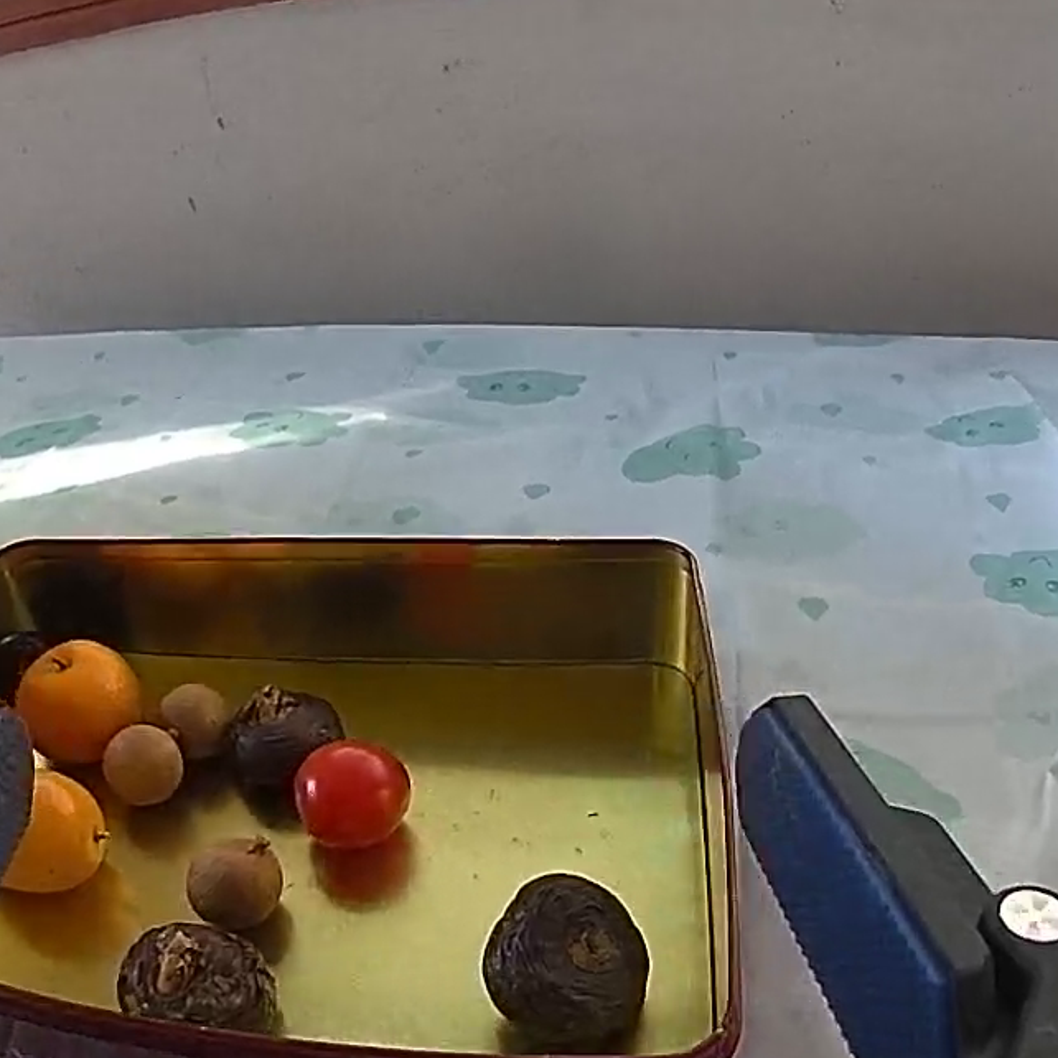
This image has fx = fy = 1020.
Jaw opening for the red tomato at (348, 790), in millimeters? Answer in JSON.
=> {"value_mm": 30}
